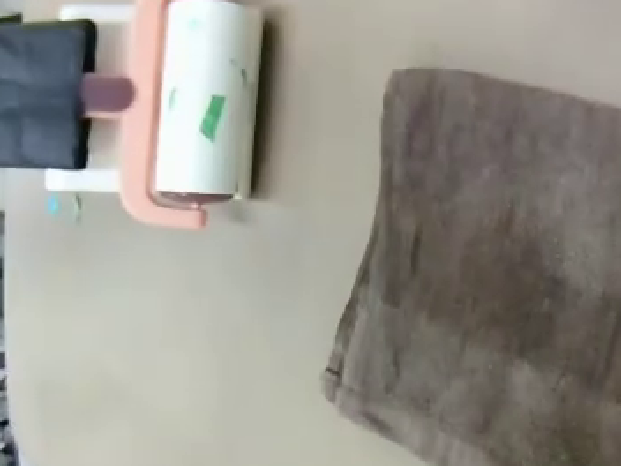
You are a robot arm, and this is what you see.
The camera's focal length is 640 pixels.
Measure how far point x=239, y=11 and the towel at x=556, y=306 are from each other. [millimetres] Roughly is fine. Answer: about 210 millimetres
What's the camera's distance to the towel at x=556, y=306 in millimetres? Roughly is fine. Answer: about 218 millimetres
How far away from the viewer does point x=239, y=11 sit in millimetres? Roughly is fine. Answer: about 316 millimetres
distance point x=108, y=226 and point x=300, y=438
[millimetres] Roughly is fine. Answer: about 253 millimetres
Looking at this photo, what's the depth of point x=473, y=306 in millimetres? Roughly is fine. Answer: about 243 millimetres
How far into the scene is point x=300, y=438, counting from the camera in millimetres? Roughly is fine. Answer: about 328 millimetres
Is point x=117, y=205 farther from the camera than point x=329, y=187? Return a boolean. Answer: true
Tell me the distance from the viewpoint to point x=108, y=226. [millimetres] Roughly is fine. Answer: about 492 millimetres
